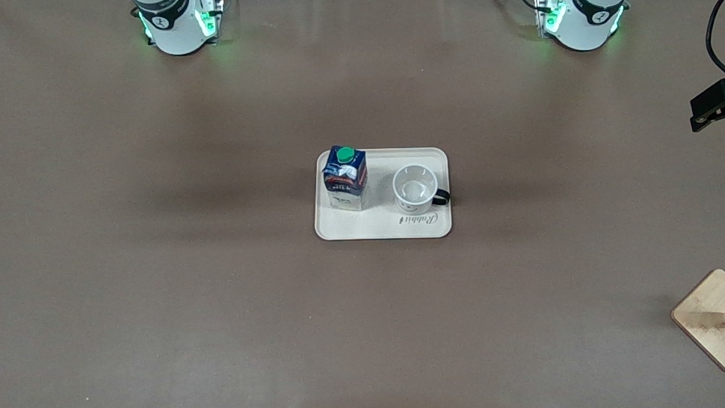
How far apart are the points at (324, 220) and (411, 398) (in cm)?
41.8
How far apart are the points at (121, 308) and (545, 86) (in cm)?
111.4
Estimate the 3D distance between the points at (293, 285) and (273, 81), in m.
0.525
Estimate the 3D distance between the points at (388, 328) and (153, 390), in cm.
49.1
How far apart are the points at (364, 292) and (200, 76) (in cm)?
69.7
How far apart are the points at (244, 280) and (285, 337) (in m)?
0.154
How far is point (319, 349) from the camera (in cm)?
102.3
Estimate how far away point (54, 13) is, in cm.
135.0
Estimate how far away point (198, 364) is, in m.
1.015
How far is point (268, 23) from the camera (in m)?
1.301
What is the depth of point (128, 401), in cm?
99.3
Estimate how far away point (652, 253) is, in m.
1.074
